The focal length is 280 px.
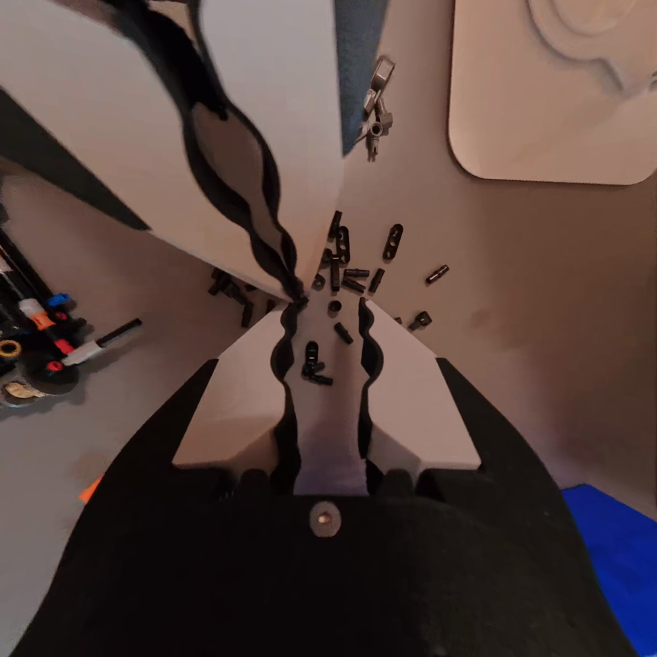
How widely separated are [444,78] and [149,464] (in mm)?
244

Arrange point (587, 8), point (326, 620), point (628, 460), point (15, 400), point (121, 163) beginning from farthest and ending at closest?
1. point (628, 460)
2. point (587, 8)
3. point (15, 400)
4. point (121, 163)
5. point (326, 620)

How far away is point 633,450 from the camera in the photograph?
24.4cm

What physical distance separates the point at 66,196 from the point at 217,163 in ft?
0.273

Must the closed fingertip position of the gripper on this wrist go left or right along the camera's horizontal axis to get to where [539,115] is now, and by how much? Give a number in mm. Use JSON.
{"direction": "right", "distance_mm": 138}

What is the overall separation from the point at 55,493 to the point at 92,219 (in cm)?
17.1

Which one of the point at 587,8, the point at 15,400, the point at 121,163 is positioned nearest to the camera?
the point at 121,163

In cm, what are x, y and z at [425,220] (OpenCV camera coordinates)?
(6.5, -7.2, 18.4)

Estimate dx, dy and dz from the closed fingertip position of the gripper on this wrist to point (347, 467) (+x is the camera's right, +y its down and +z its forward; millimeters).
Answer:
(13, 118, 51)

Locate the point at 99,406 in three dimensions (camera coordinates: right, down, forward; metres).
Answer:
(-0.142, 0.048, 0.171)

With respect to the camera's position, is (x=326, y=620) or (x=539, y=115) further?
(x=539, y=115)

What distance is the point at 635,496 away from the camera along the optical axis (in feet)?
0.829

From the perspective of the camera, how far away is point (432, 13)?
0.165 metres

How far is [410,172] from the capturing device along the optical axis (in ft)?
0.585

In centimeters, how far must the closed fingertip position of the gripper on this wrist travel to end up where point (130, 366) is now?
13.0

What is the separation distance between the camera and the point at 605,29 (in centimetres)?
17.1

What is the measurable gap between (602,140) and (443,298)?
152 mm

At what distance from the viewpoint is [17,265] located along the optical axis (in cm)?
14.5

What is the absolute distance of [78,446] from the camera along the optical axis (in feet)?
0.565

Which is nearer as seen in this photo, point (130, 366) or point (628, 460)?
point (130, 366)

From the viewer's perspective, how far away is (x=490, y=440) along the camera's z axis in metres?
0.068

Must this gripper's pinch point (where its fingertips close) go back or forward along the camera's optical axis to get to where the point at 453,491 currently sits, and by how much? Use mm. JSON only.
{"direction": "back", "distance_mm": 95}

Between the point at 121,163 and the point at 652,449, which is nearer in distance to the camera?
the point at 121,163

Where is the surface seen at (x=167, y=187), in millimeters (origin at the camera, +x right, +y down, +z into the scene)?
(-39, -34, 67)

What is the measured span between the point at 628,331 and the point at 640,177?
0.379 ft

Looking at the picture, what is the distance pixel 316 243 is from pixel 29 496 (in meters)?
0.238

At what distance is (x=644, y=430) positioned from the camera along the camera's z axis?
9.53 inches
